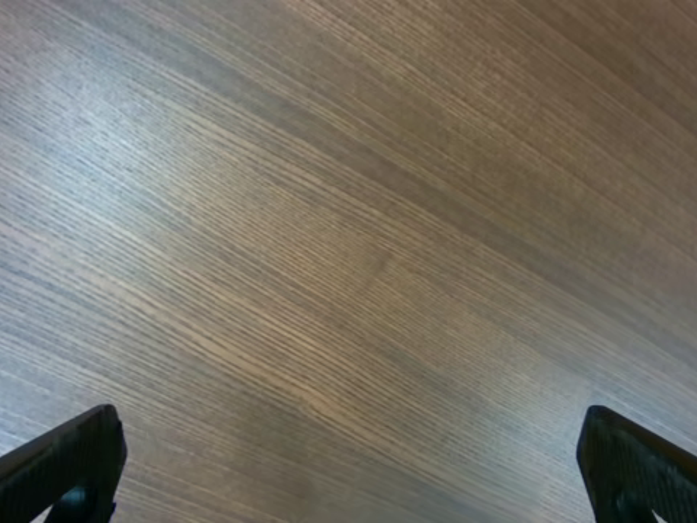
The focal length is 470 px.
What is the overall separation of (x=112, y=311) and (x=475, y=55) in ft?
0.809

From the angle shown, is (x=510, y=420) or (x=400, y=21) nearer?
(x=400, y=21)

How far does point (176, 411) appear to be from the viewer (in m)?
0.244

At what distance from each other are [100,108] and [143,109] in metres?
0.020

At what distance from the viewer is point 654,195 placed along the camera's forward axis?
30.9 centimetres

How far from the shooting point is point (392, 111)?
26.7cm

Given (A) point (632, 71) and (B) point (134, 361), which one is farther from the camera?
(A) point (632, 71)

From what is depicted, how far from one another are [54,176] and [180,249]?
0.068 m

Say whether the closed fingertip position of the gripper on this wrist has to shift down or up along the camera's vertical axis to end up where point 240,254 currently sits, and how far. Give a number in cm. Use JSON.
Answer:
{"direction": "up", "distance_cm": 3.7}

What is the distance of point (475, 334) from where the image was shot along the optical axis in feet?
0.923

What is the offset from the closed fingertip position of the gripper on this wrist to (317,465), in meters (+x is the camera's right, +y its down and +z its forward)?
(-0.018, 0.079, 0.166)

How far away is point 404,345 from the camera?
271 millimetres

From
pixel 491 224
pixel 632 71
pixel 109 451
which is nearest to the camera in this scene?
pixel 109 451

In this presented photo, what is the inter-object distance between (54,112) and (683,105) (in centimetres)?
38.0

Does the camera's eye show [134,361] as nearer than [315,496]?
Yes

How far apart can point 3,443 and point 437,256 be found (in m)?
0.241

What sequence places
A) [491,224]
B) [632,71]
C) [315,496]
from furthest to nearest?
[632,71]
[491,224]
[315,496]

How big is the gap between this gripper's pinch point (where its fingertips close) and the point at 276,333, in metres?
0.164

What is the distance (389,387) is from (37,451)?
21.4 cm

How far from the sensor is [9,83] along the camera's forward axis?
0.225 metres

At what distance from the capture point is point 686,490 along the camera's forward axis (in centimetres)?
6.5

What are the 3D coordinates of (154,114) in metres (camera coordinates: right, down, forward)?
(-0.098, -0.075, 0.239)

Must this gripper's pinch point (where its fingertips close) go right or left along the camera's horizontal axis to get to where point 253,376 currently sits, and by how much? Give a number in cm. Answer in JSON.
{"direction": "left", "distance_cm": 5.1}

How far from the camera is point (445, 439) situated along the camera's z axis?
27.8 centimetres

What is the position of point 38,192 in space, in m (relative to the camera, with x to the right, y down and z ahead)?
(-0.150, -0.033, 0.228)

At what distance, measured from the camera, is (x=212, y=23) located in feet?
0.803

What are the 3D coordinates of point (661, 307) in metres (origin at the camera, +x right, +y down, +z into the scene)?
(0.211, 0.031, 0.312)
